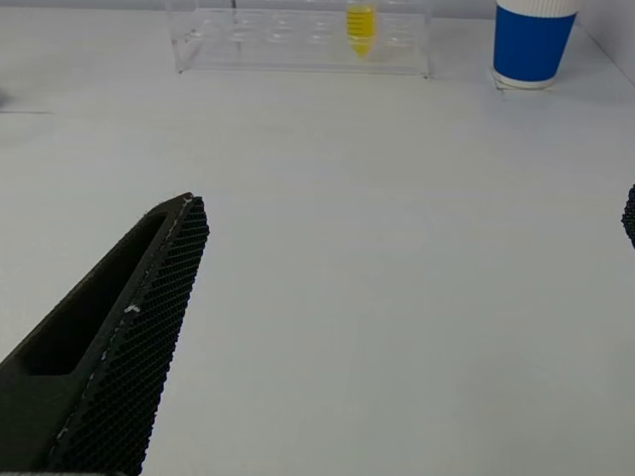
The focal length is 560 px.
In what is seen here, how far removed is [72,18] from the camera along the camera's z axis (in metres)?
0.652

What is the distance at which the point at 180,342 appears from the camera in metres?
0.274

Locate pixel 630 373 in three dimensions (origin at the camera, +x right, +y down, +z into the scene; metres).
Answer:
(0.147, 0.064, 0.247)

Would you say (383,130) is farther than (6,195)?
Yes

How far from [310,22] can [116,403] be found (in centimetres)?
51.2

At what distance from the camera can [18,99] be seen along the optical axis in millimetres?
492

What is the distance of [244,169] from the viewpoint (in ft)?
1.298

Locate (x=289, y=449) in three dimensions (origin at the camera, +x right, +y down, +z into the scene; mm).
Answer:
(-11, 86, 230)

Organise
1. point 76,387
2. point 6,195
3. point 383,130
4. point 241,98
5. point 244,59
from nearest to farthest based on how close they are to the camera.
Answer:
point 76,387, point 6,195, point 383,130, point 241,98, point 244,59

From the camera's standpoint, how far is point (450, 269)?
30.8 centimetres

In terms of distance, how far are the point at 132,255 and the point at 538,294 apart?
240 mm

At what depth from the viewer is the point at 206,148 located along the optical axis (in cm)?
42.0

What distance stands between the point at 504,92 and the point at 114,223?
341 mm

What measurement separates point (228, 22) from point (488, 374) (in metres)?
0.424

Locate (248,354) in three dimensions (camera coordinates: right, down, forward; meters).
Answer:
(-0.032, 0.055, 0.269)

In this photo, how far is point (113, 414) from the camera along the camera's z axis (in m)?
0.084

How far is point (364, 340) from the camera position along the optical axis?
10.69 inches

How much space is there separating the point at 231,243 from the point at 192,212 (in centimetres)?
21.2

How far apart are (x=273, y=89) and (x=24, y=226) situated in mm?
233

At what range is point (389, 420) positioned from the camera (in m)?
0.236

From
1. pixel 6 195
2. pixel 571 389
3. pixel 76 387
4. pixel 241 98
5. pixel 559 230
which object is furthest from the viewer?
pixel 241 98

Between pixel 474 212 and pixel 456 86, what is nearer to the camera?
pixel 474 212

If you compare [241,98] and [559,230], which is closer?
[559,230]
